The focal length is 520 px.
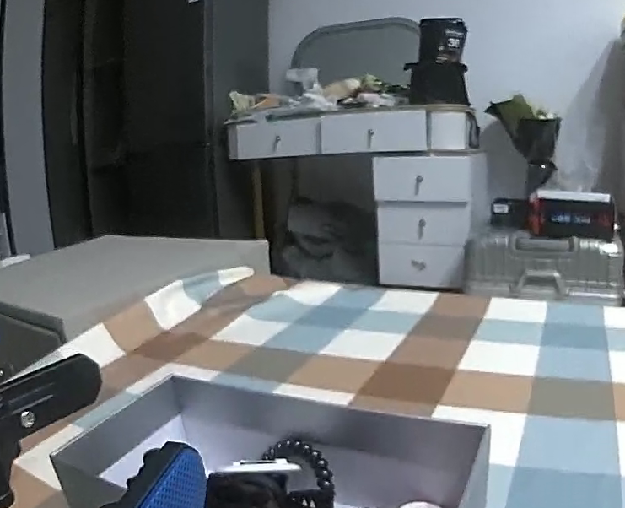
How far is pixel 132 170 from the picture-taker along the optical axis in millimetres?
2324

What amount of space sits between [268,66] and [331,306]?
6.786 feet

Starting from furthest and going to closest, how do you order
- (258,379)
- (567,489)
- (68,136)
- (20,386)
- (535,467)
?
1. (68,136)
2. (258,379)
3. (535,467)
4. (567,489)
5. (20,386)

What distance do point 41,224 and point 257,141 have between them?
5.430ft

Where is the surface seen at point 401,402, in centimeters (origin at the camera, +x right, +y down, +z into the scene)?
(6.2, 10.8, 36.2)

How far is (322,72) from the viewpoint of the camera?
2.22 meters

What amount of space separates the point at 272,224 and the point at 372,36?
92.0cm

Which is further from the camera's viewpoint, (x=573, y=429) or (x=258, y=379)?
(x=258, y=379)

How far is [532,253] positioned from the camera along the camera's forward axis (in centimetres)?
136.9

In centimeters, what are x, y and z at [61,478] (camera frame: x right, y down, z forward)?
(-12.4, 9.9, 20.9)

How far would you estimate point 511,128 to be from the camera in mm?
1778

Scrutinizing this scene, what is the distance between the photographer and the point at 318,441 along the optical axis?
0.823 ft

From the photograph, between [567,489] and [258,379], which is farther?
[258,379]

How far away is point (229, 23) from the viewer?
6.860 ft

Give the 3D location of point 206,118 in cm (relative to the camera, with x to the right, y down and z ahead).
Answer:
(-44.5, -54.6, 204.4)

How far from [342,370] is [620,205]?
162.3cm

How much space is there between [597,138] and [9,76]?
3233mm

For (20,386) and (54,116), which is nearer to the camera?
(20,386)

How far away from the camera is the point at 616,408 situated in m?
0.31

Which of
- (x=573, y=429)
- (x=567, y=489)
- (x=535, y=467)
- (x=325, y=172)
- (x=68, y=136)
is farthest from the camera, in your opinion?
(x=68, y=136)

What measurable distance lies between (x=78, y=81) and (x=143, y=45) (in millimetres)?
612

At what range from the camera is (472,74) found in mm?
1991

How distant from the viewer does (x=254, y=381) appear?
16.45 inches
